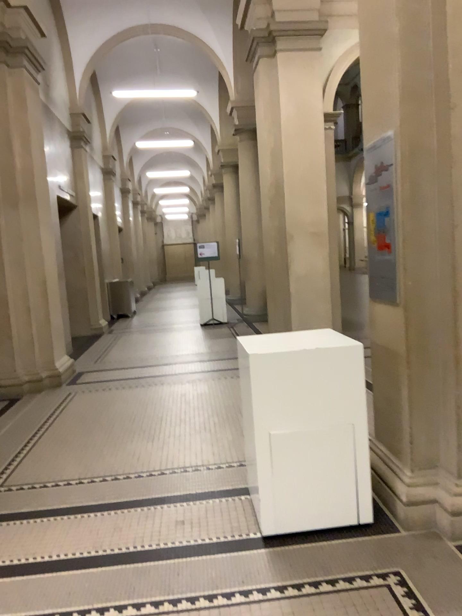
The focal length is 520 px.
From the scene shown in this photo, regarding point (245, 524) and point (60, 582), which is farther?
point (245, 524)

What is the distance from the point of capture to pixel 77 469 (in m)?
3.79

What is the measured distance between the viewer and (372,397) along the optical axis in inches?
123

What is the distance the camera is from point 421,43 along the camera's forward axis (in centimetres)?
254

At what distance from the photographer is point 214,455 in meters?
3.90

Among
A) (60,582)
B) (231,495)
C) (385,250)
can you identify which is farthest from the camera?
(231,495)

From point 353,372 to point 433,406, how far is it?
0.47 m

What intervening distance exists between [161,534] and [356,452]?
1.15 metres

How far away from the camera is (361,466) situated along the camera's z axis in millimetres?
2732

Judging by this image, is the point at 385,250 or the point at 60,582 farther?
the point at 385,250

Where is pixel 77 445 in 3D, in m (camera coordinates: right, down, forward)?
(-1.28, 1.15, 4.27)

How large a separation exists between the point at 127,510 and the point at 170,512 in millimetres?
278

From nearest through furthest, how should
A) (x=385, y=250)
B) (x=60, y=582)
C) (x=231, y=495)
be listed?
(x=60, y=582)
(x=385, y=250)
(x=231, y=495)

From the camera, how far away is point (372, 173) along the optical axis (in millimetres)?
2803

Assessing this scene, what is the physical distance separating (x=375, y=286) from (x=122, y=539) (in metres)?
2.00

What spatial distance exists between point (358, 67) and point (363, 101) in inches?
10.0

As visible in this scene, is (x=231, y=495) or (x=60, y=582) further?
(x=231, y=495)

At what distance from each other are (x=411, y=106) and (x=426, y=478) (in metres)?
1.96

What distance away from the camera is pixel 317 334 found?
2871 mm

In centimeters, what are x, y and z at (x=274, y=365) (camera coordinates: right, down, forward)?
(22, 30, 263)

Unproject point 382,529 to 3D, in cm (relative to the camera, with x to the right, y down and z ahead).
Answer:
(80, 119, 274)

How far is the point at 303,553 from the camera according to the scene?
8.41ft

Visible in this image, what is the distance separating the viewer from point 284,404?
8.67 feet
